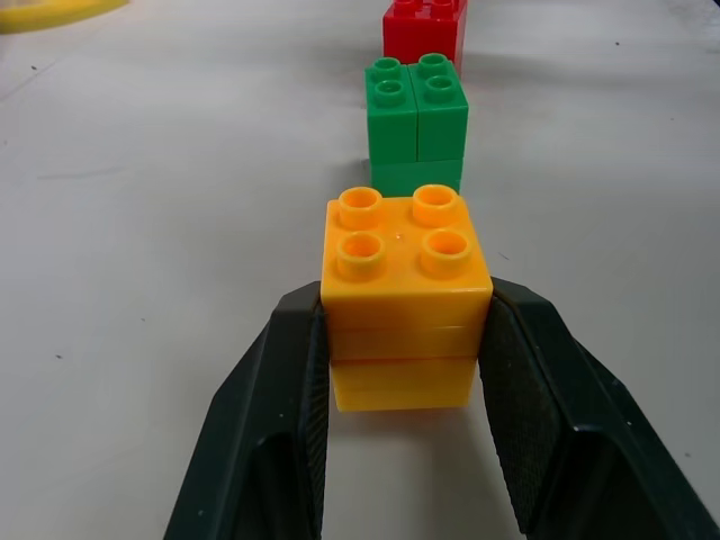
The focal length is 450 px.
the green cube near <441, 100>_width ... 0.014 metres
more remote of the green cube near <441, 100> and the red cube near <419, 27> ... the red cube
range the red cube near <419, 27> to the green cube near <441, 100> ... 0.068 metres
